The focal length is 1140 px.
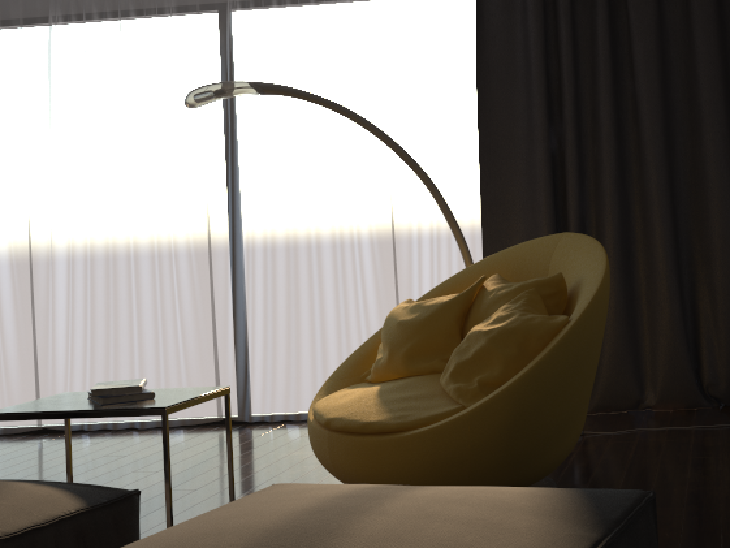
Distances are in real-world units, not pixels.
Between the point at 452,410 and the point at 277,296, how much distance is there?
9.49ft

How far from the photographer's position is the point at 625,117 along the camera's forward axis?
6.12m

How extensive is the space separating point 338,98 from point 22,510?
415 cm

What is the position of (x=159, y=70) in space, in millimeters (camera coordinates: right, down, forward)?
(-1217, -1217, 6971)

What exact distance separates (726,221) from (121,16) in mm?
3733

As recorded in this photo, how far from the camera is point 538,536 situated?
2.27m

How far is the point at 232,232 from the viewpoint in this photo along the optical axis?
6824mm

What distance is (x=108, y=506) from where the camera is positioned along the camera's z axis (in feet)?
10.2

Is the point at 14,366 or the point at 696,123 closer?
the point at 696,123

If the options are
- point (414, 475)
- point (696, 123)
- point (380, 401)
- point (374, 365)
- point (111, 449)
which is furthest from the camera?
point (111, 449)

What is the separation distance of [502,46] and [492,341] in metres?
2.55

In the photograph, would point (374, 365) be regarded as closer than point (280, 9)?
Yes

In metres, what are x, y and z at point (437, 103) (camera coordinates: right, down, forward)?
(0.42, -0.99, 6.60)

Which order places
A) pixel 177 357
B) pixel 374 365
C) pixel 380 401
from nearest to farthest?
pixel 380 401 → pixel 374 365 → pixel 177 357

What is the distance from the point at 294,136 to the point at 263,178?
32 cm

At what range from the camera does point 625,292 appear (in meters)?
6.11

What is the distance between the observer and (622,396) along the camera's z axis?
619 cm

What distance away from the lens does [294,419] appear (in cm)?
682

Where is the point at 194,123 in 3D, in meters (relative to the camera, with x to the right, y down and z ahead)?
(-1.00, -0.90, 6.91)

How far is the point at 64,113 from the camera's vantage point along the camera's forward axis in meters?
7.09

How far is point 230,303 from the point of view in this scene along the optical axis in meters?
6.88

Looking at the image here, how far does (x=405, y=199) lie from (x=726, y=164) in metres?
1.87

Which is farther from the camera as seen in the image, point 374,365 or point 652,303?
point 652,303
